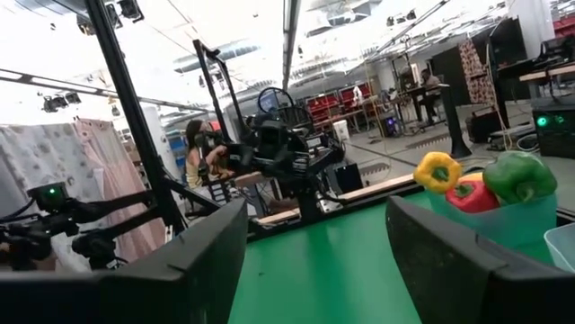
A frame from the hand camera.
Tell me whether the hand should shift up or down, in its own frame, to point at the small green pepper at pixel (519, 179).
Move down.
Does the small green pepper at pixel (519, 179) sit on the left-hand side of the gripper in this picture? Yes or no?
No.
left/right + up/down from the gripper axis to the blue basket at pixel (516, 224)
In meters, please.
The gripper should go 0.316 m right and 0.173 m down.
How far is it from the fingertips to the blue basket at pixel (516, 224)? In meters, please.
Close to 0.443 m.
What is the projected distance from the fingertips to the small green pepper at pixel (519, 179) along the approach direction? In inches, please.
10.8 in from the fingertips.
